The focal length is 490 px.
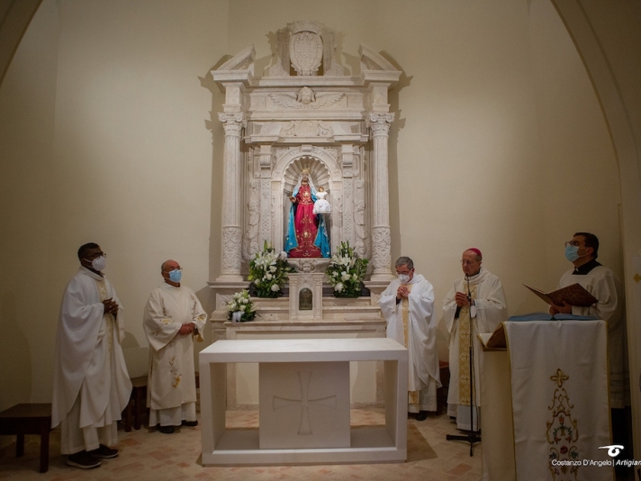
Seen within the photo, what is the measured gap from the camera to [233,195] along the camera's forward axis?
7617mm

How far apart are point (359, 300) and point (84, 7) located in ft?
19.0

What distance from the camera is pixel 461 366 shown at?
5.58m

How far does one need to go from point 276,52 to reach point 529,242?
512cm

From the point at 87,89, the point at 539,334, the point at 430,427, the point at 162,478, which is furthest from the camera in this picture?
the point at 87,89

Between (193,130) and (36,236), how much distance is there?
2864 mm

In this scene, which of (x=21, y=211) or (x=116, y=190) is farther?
(x=116, y=190)

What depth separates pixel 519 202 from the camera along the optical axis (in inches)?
294

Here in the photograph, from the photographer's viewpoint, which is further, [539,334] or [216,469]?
[216,469]

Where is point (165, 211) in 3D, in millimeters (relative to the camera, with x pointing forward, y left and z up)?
(7607, 2373, 448)

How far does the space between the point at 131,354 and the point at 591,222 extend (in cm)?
633

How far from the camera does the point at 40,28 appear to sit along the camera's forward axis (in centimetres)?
648

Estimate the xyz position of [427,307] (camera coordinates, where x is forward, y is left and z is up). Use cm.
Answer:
(622, -135, -85)

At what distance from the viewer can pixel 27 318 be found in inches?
232

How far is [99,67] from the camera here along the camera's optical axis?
284 inches

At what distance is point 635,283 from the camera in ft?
11.1

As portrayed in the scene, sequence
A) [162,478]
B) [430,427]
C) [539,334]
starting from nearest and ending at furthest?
[539,334]
[162,478]
[430,427]

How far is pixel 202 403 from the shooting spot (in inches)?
170

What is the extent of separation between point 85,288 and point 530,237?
6.06m

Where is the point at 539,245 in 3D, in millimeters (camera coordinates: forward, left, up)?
(7396, -3301, -74)

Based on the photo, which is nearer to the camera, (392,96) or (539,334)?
(539,334)

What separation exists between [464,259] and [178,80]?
527 centimetres

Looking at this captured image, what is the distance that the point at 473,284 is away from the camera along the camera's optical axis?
5.76 m
